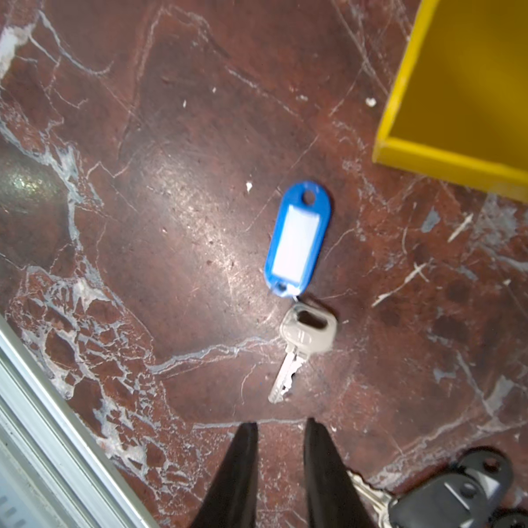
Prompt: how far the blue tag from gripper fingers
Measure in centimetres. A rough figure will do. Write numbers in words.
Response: eight centimetres

